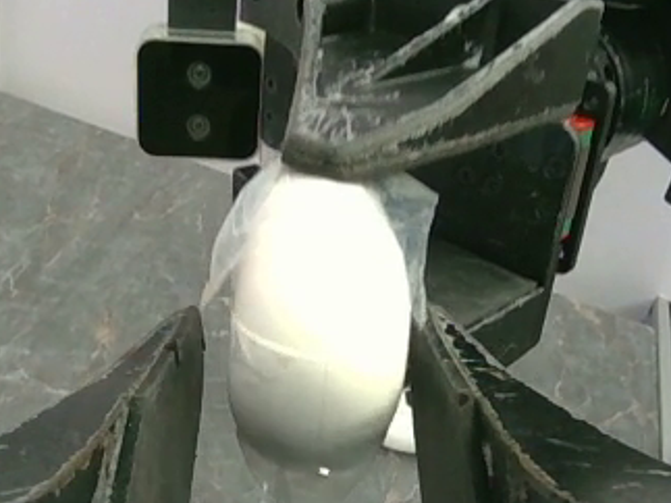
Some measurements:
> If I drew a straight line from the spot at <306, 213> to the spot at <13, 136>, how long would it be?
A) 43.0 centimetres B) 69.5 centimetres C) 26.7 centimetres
B
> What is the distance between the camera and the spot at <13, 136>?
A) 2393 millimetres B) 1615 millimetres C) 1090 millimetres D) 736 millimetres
D
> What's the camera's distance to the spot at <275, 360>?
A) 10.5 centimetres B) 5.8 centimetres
A
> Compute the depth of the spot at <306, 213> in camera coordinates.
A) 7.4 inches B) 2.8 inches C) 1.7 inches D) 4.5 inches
D
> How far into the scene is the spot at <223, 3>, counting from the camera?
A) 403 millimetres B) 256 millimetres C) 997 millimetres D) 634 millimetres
B
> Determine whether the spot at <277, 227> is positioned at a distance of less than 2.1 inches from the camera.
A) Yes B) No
B
